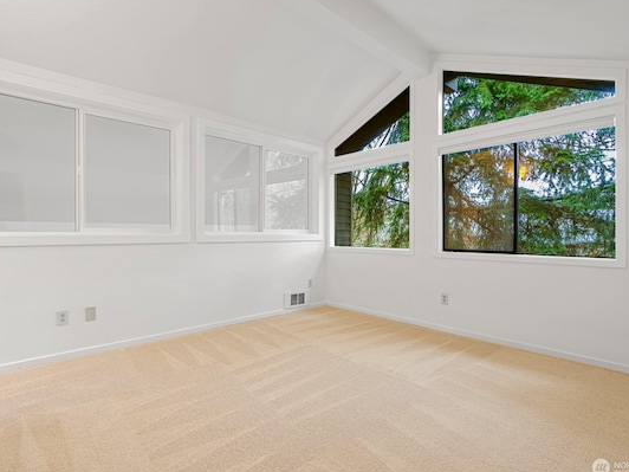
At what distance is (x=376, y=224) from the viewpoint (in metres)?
4.61

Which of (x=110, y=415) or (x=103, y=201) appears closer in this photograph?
(x=110, y=415)

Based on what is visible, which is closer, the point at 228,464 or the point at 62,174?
the point at 228,464

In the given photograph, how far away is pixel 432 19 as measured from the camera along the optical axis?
2.92 m

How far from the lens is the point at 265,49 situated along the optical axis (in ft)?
10.6

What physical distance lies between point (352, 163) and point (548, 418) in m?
3.40

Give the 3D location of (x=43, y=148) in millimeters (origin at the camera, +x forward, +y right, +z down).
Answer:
(2824, -2277, -733)

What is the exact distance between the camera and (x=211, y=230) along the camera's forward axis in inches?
152

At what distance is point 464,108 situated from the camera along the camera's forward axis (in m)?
3.74

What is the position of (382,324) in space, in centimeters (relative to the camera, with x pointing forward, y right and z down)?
(401, 77, 102)

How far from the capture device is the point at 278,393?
2.30 meters

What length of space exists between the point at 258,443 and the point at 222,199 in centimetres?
276

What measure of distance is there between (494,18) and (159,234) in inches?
133

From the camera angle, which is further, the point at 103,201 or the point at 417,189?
the point at 417,189

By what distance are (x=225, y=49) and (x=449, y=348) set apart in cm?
340

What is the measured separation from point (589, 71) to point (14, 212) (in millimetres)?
4810

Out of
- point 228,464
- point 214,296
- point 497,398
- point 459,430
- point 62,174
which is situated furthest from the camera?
point 214,296

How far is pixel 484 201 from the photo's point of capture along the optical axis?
144 inches

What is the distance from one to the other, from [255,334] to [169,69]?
266 cm

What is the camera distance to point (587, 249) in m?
3.05

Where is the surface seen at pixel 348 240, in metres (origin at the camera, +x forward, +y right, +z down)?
(4.94, 0.47, 0.07)

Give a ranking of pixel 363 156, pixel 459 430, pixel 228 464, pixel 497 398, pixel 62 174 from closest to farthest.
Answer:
pixel 228 464 < pixel 459 430 < pixel 497 398 < pixel 62 174 < pixel 363 156

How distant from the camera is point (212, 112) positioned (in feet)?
12.1
